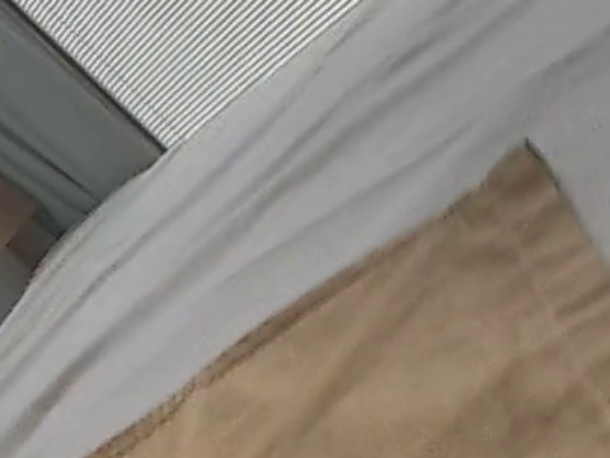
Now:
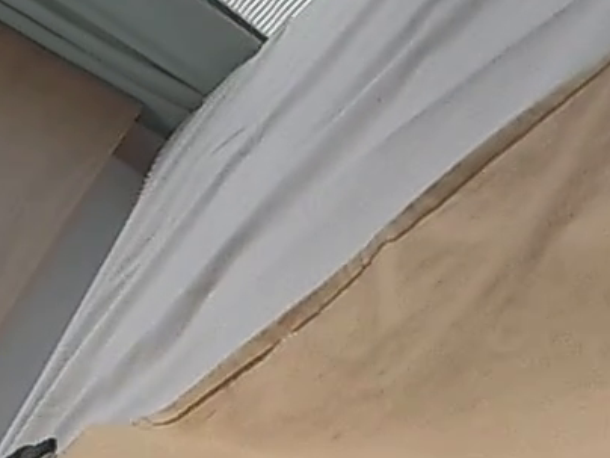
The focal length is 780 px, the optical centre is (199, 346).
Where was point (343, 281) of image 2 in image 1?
[158, 419]
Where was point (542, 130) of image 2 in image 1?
[348, 295]
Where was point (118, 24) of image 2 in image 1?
[24, 122]
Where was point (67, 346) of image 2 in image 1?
out of view
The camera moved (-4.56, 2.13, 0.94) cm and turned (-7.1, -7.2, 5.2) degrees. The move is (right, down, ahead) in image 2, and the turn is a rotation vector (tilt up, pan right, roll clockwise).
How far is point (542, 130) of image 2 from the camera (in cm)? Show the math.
Match in image 1: (348, 295)
Lens distortion: too large to triangulate
Depth by eye ~ 31.8 cm
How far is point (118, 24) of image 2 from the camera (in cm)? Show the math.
Match in image 1: (24, 122)
Lens distortion: too large to triangulate
Depth by eye ~ 130.0 cm
